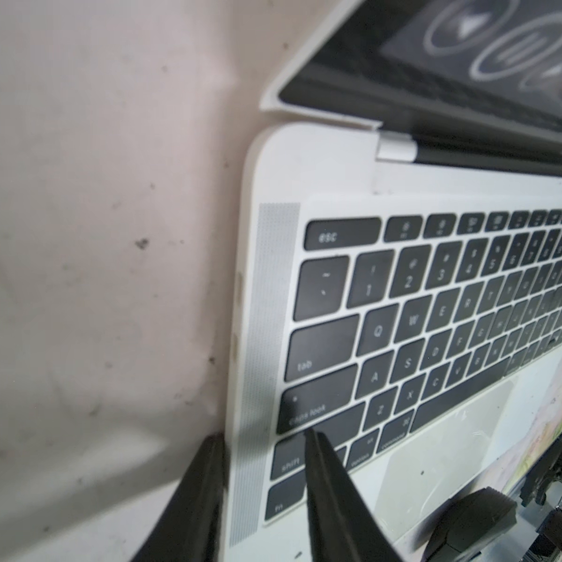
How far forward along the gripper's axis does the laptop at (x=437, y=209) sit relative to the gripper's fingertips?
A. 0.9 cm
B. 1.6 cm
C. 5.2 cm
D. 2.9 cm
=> D
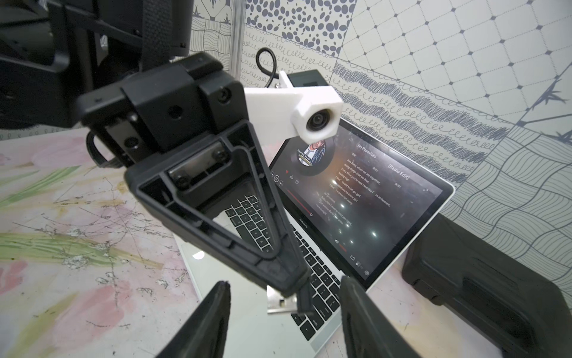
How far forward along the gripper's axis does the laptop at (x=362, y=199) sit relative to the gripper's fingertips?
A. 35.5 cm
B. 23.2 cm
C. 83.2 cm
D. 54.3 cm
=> B
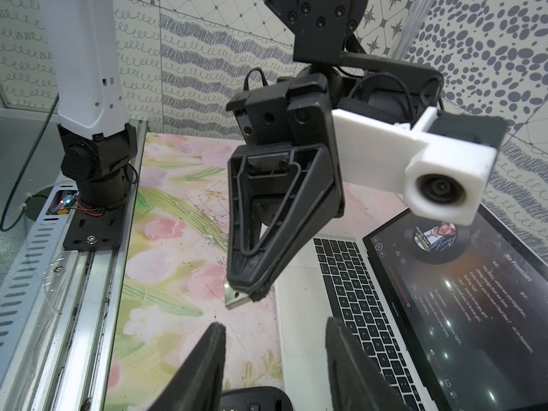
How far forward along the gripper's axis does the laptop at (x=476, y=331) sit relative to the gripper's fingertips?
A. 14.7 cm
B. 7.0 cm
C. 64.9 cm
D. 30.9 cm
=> A
